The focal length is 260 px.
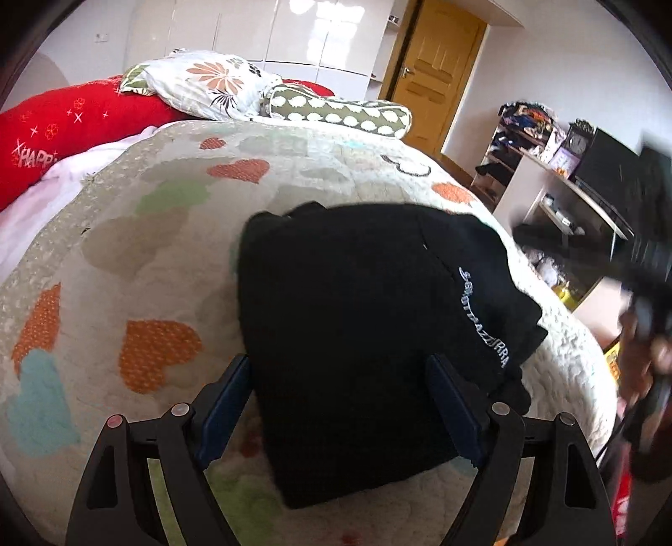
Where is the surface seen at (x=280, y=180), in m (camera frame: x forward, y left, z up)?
(0.355, 0.084, 0.166)

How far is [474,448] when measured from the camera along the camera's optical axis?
0.208ft

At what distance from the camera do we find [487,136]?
186.5 centimetres

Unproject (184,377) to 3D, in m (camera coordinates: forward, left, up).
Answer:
(0.155, 0.107, -0.058)

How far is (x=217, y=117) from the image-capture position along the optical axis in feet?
1.764

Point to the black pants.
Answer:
(370, 319)

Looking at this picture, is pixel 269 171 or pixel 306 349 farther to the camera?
pixel 269 171

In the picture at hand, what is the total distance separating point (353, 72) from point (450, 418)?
2.264 meters

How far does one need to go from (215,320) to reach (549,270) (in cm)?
178.2

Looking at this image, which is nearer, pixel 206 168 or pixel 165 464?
pixel 165 464

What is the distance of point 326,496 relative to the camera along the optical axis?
0.364 ft

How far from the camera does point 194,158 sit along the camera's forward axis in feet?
1.178

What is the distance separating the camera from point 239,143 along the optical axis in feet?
1.421

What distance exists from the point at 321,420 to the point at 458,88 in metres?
2.898

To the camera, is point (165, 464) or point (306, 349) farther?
point (306, 349)

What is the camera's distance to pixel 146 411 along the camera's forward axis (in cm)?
13.2

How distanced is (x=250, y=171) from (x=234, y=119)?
35.2cm

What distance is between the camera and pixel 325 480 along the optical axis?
0.370 feet
